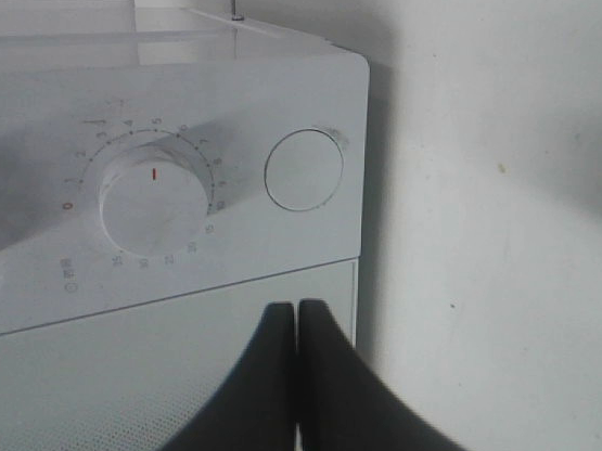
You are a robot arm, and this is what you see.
The surface at (175, 443) sits 2.6 inches from the camera.
The camera sees the surface at (470, 329) at a depth of 7.9 inches.
The segment joining the surface at (241, 68) and the surface at (158, 373) has a length of 5.2 inches.
The distance between the lens and the surface at (123, 246) is 7.3 inches.
Of the surface at (158, 373) and the surface at (241, 68), the one with the larger depth is the surface at (158, 373).
In this image, the depth of the round button located at (306, 169) is roughly 8.7 inches.
Between the surface at (196, 275) and the surface at (106, 1), the one that lies farther from the camera is the surface at (106, 1).
